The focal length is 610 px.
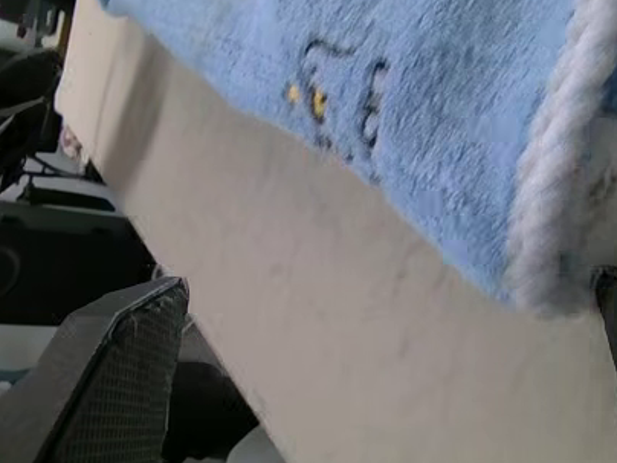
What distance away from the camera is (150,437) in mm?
86

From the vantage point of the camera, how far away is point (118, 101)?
1.265 feet

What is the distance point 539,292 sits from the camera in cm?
8.3

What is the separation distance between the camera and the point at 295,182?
18.5cm

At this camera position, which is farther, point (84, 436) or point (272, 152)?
point (272, 152)

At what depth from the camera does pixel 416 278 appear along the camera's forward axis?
13.8cm

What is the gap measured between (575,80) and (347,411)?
0.341 feet

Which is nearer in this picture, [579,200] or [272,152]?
[579,200]

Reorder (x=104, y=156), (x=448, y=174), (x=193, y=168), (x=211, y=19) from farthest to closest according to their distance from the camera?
(x=104, y=156) > (x=193, y=168) > (x=211, y=19) > (x=448, y=174)

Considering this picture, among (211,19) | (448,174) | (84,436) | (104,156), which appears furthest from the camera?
(104,156)

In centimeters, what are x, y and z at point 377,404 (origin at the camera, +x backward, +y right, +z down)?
(-14.5, 1.7, 4.2)

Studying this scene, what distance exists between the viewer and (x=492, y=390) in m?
0.116

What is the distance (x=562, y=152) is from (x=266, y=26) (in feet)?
0.311

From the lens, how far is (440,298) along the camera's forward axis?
13.0 centimetres

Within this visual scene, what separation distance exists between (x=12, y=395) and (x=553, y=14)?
0.084 m

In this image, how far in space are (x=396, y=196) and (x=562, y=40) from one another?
0.038 m

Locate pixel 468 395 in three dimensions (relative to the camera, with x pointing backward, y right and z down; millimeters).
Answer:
(-122, 33, 34)

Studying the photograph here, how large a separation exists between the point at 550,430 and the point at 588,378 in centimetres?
1.3

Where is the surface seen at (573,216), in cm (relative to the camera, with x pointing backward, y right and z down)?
(-8.5, 3.8, -0.2)

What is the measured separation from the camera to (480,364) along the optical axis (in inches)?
4.70

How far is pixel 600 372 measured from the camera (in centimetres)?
9.5

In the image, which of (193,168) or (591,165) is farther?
(193,168)

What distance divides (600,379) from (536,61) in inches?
2.04
